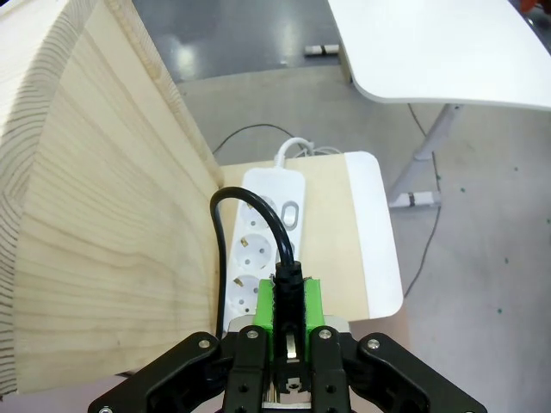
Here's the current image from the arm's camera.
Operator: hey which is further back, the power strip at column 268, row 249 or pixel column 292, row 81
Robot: pixel column 292, row 81
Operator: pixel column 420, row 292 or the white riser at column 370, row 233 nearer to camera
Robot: the white riser at column 370, row 233
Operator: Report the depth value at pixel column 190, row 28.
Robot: 1.844m
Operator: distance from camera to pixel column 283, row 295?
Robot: 0.134m
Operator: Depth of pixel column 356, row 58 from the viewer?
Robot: 0.515m
